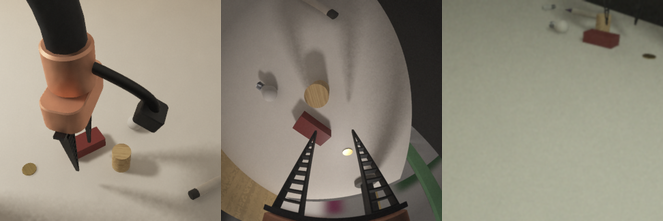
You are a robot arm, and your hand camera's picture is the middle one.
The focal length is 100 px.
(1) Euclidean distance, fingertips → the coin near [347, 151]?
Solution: 3.8 in.
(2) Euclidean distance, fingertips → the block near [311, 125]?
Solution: 1.6 in.
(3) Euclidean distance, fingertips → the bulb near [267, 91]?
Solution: 4.8 in.
